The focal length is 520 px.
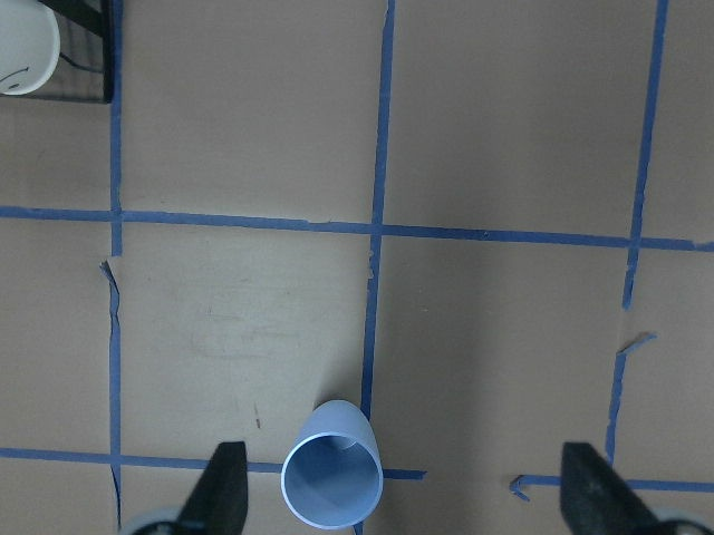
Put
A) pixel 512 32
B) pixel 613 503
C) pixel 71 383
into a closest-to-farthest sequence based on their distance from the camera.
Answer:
pixel 613 503 < pixel 512 32 < pixel 71 383

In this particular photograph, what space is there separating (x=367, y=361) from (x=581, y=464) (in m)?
0.372

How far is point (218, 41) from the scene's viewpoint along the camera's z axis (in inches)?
18.21

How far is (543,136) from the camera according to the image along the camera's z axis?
1.548ft

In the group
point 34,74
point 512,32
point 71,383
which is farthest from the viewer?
point 71,383

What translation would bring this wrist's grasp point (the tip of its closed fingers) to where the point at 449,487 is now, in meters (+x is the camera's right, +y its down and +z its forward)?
(0.075, 0.162, 0.354)

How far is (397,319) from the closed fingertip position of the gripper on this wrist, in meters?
0.334

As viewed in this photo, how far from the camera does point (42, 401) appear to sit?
0.504 meters

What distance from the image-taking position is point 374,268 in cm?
48.8

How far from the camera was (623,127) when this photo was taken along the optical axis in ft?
1.544

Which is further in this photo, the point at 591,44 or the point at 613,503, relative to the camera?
the point at 591,44

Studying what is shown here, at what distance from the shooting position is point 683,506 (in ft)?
1.687

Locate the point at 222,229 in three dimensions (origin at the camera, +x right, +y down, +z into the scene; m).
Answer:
(-0.130, -0.035, 0.483)

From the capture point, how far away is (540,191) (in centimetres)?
47.8

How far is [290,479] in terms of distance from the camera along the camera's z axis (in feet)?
1.379

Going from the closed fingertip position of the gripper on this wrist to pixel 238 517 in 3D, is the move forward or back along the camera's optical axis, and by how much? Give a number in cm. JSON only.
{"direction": "back", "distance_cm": 2.4}

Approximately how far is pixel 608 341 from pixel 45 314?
0.541m

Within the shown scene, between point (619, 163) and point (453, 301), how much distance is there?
198 mm

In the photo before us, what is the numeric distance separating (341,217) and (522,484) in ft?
1.046

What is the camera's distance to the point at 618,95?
467mm

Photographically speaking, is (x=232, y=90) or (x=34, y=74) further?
(x=232, y=90)

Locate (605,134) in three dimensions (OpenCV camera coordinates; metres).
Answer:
(0.222, -0.121, 0.471)

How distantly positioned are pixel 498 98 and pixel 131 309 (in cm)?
39.5

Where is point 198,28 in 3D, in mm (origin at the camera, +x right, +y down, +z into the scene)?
(-147, -214, 461)

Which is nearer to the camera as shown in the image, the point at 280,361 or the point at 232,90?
the point at 232,90

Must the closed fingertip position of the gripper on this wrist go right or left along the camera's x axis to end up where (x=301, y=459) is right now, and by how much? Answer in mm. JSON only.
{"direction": "left", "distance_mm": 65}

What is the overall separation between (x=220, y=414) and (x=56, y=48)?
1.133 ft
